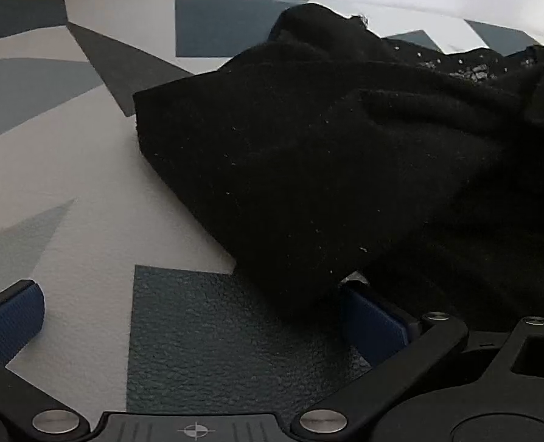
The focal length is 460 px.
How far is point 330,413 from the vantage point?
0.069 m

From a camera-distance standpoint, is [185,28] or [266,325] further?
[185,28]

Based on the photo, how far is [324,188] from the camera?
154mm

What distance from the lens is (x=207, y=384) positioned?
0.465ft

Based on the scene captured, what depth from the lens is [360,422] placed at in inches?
2.63

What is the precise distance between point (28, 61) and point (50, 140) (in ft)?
0.307

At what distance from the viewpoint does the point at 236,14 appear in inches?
12.69

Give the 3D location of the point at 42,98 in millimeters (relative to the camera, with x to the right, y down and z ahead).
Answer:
(-129, -69, 229)

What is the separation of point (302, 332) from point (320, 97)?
92 mm

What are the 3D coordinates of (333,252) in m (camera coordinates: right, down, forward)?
(0.020, 0.010, 0.147)

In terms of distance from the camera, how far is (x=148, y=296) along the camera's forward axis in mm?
159

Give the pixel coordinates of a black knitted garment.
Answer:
(334,146)

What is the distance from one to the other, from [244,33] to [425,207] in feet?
0.683

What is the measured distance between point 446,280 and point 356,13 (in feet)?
0.892

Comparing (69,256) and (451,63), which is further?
(451,63)

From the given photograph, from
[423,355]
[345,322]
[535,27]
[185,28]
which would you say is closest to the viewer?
[423,355]

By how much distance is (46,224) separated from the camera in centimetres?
17.3

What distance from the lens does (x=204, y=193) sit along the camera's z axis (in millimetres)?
168
